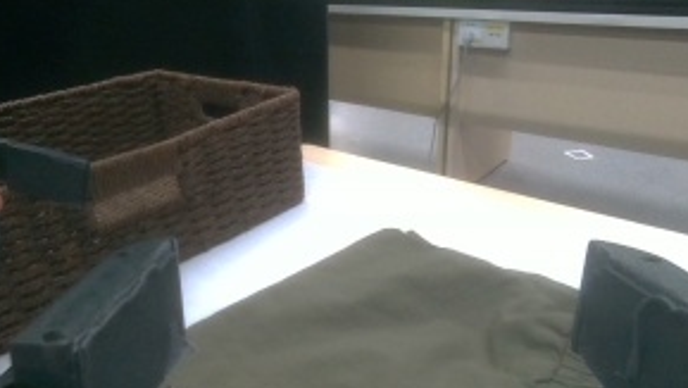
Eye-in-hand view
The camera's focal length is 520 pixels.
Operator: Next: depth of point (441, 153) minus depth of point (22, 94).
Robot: 80.1 cm.
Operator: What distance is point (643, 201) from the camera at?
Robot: 202.0 cm.
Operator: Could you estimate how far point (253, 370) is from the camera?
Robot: 32.4 cm.
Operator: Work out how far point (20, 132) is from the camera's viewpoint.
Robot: 56.5 cm.
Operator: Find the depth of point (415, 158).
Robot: 249.1 cm.
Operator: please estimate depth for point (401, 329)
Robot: 35.4 cm.
